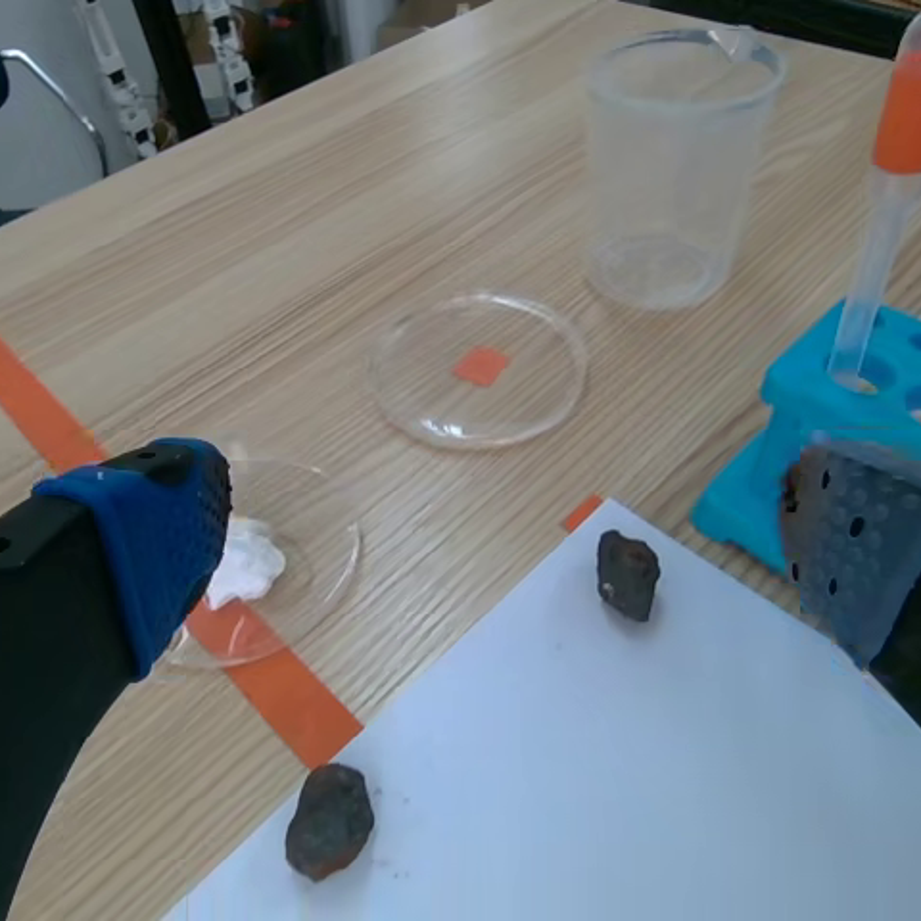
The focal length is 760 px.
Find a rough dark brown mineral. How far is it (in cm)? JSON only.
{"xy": [330, 826], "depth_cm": 18.7}
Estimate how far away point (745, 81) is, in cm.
30.6
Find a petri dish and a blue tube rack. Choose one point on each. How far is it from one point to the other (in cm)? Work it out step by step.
Petri dish: pixel (480, 369), depth ≈ 32.1 cm
Blue tube rack: pixel (916, 355), depth ≈ 20.4 cm
Difference in the image plane ≈ 11.3 cm
Depth difference = 32.1 − 20.4 = 11.7 cm
Total distance = √(difference in the image plane² + depth difference²) = √(11.3² + 11.7²) = 16.3 cm
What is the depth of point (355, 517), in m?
0.276
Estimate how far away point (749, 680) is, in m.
0.223
